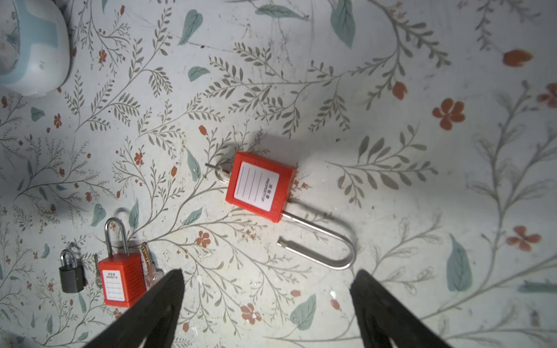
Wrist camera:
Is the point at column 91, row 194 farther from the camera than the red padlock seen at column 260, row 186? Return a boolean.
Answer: true
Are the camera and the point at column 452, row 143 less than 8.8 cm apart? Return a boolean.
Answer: false
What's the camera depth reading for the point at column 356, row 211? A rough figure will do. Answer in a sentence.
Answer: The depth is 14 cm.
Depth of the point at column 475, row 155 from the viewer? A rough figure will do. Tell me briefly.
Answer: Looks like 12 cm.
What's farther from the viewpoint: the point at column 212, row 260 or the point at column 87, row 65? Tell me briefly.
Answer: The point at column 87, row 65, I'd say.
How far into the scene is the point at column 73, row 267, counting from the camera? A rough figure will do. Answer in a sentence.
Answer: That's 24 cm.
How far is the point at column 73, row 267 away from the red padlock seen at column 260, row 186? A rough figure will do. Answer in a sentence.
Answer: I get 28 cm.
